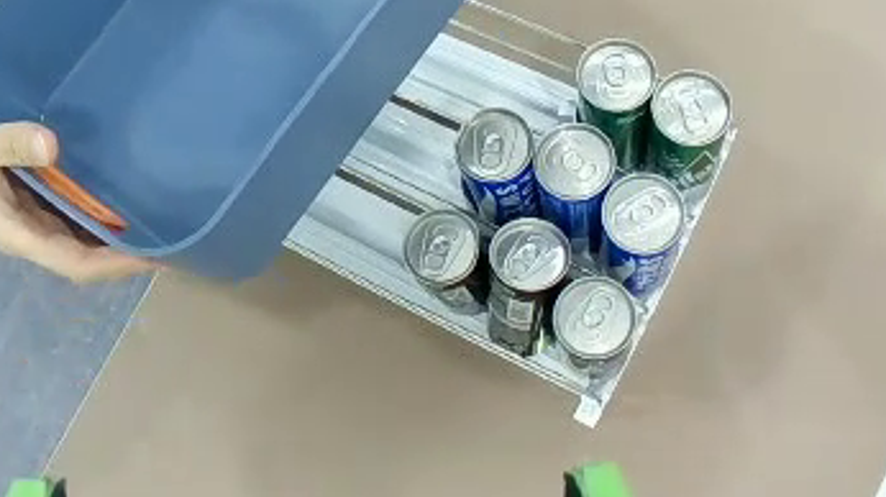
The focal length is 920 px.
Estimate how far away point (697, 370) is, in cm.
63.2
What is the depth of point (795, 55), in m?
0.68
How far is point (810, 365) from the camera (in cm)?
60.9
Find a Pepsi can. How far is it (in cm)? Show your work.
Position in the image: (495, 142)
Edge pixels: (463, 170), (532, 164)
Size in the image = sqrt((532 - 463)^2 + (170 - 164)^2) = 69 px
True size: about 4.4 cm
Distance = focal length * true size / size in the image = 920 * 4.4 / 69 = 58.7 cm
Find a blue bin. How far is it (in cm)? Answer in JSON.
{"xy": [231, 1], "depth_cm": 59.8}
